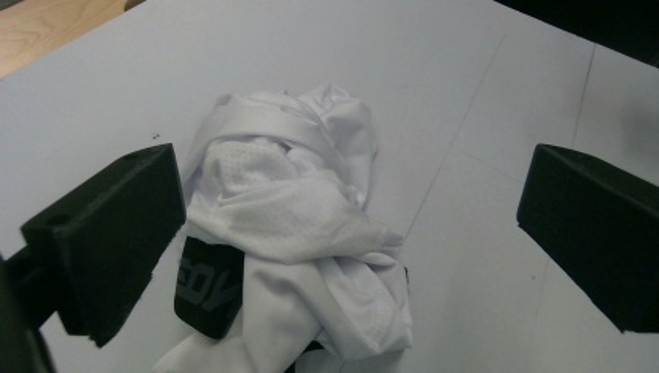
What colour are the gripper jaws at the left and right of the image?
Black.
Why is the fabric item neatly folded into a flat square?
It is not; it is crumpled.
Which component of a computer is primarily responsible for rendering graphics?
The graphics processing unit (GPU).
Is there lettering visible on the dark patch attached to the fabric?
Yes, there is.
At what distance from the camera does the garment at pixel (300,233) appear (centimeters)?
12.5
What's the distance between the garment at pixel (300,233) and the surface at (13,176) (centimeters)?
20.2
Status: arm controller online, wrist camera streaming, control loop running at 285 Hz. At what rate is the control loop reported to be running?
285 Hz.
